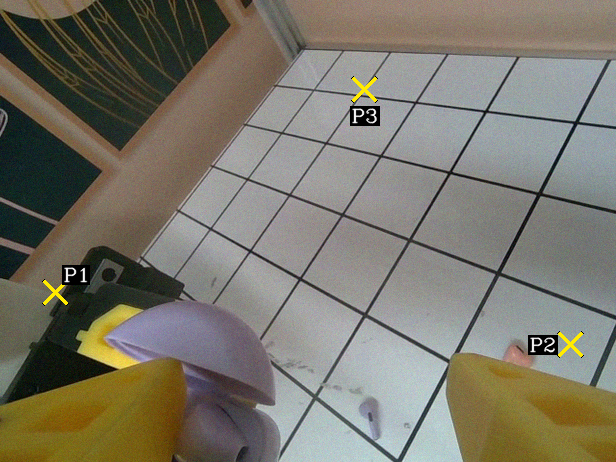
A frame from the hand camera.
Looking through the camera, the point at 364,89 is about 0.606 m away.
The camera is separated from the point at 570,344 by 0.320 m.
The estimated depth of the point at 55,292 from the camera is 0.624 m.
